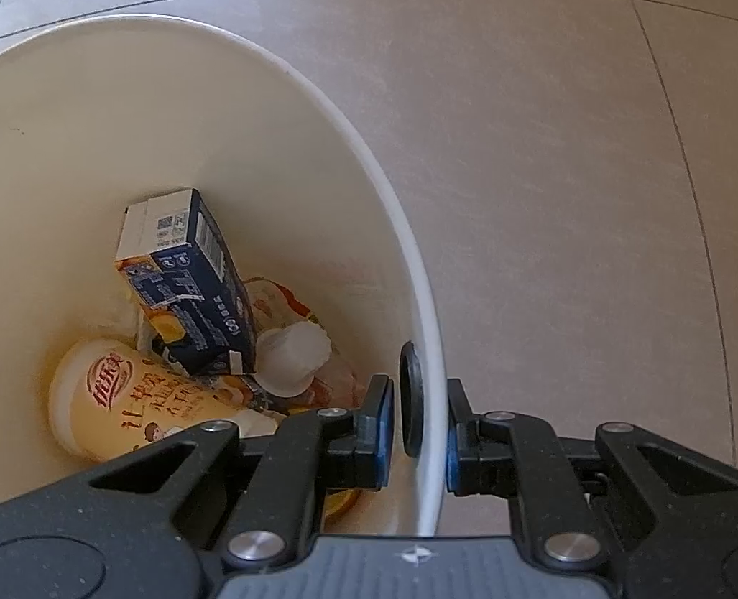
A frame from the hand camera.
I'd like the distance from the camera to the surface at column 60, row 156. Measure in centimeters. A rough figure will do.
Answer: ~20 cm.
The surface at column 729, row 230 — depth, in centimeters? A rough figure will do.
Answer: ~42 cm.
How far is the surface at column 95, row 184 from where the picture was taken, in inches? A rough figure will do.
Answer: ~9 in.
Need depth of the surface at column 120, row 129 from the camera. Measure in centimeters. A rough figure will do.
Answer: ~20 cm.
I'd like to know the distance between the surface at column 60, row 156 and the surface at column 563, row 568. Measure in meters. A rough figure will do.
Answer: ~0.23 m.
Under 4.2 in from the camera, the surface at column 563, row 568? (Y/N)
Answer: Y.
